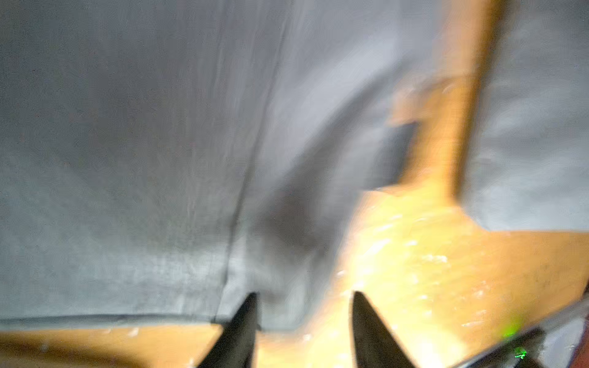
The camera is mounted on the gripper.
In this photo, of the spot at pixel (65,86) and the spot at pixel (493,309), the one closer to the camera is the spot at pixel (65,86).
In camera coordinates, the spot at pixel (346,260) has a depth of 20.1 cm.
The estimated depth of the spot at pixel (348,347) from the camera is 23.4 cm.
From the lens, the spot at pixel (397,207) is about 20.5 cm away.
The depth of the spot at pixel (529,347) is 39.6 cm.
